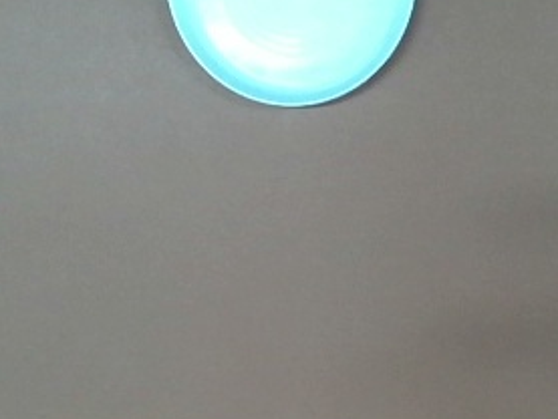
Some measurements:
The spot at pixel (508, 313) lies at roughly 619 mm from the camera.
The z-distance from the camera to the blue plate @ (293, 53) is 613 mm.
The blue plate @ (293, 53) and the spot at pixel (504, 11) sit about 163 mm from each other.
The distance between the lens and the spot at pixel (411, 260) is 624 mm.
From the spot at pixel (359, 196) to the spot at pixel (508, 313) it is 155 mm.
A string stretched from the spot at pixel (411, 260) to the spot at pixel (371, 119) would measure 116 mm.
